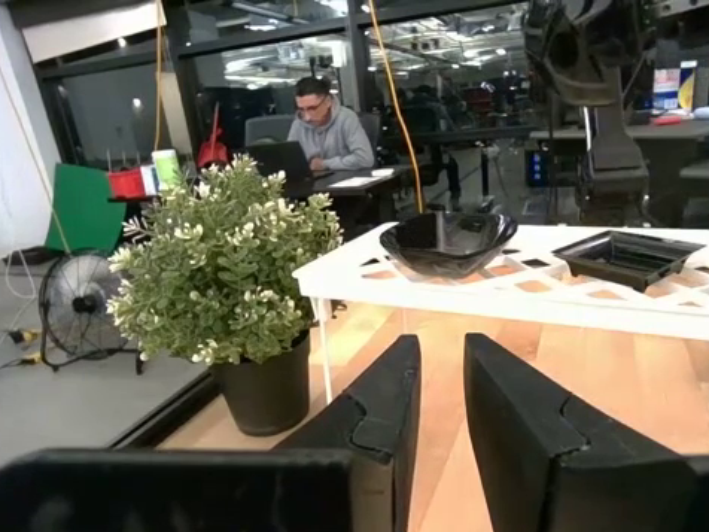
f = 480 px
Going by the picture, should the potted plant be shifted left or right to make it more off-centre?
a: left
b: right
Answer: a
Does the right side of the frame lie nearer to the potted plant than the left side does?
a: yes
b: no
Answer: b
